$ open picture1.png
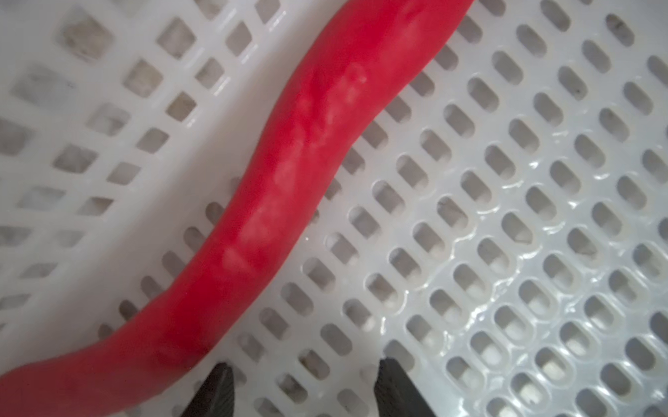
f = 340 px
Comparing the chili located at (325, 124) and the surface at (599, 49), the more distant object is the surface at (599, 49).
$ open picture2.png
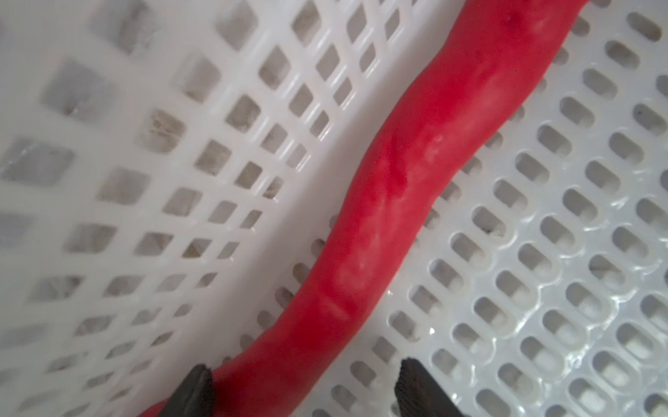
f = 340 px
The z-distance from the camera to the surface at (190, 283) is 96 millimetres.
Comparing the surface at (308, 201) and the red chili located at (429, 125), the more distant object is the surface at (308, 201).
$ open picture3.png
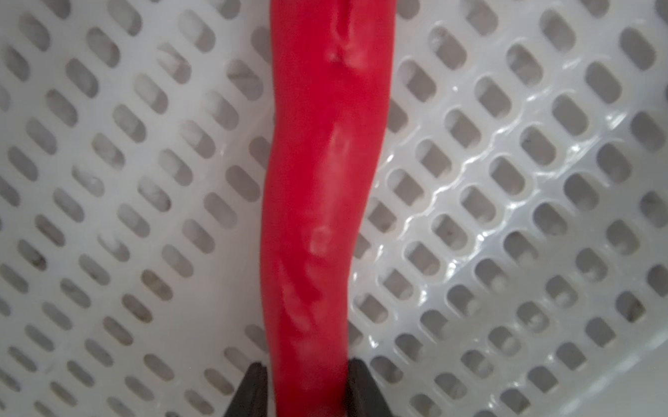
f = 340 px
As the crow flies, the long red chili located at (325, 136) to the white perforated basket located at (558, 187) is 65 millimetres.
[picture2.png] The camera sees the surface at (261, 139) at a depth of 79 millimetres.
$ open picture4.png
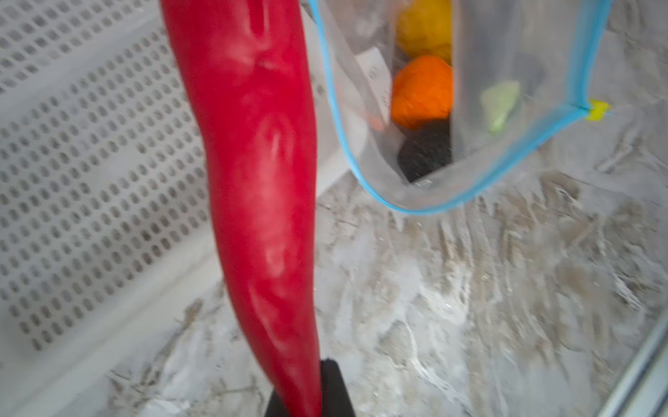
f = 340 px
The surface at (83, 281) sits 269 millimetres from the camera.
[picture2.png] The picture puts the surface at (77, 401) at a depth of 88 millimetres.
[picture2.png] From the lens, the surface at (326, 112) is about 93 millimetres away.
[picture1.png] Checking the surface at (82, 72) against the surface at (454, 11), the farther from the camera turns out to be the surface at (454, 11).
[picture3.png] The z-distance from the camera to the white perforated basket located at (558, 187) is 92 millimetres.
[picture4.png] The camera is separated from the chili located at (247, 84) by 55 millimetres.
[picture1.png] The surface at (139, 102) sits 73 millimetres from the camera.
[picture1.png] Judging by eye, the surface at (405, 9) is 74 millimetres from the camera.
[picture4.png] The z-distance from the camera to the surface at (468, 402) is 323 millimetres.
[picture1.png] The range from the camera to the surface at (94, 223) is 90 millimetres.
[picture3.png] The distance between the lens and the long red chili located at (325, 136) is 64 millimetres.
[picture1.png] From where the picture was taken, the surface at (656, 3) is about 97 millimetres away.
